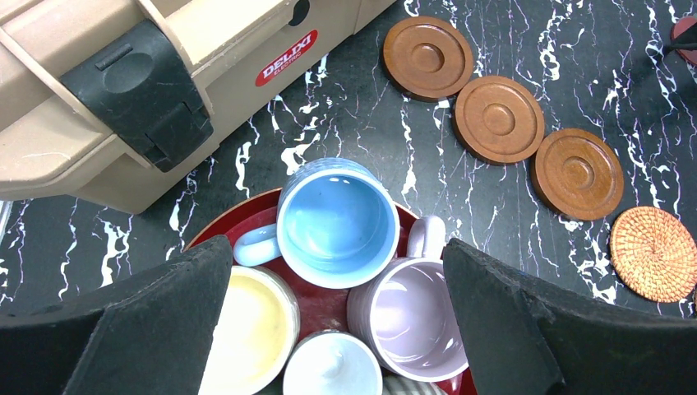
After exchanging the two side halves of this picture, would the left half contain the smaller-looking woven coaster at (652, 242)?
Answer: yes
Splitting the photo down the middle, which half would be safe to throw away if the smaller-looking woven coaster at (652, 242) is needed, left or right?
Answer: left
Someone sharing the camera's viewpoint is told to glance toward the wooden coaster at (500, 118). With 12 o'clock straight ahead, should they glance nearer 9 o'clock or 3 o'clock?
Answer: 3 o'clock
